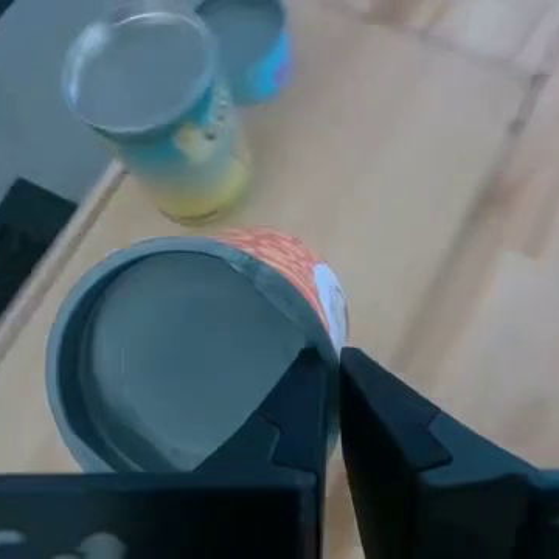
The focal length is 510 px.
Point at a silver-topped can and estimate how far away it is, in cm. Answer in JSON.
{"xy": [143, 84], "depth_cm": 20.8}
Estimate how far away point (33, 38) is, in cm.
150.1
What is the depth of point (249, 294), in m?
0.117
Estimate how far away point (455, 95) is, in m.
0.298
